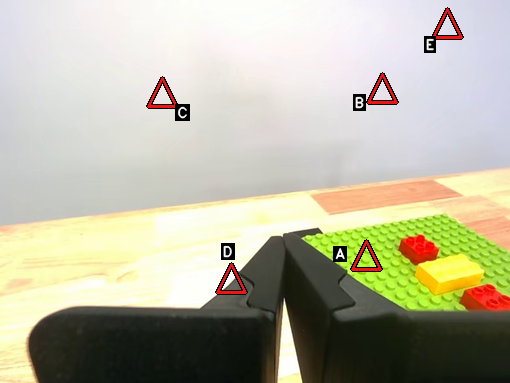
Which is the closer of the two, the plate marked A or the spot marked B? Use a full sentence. When the plate marked A and the spot marked B are compared by distance to the camera, the closer is the plate marked A.
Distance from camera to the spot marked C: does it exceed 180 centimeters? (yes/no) No.
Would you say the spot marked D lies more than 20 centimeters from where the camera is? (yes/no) Yes.
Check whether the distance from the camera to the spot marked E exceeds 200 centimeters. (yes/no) No.
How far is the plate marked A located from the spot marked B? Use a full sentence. As the crow flies, the plate marked A to the spot marked B is 90.4 centimeters.
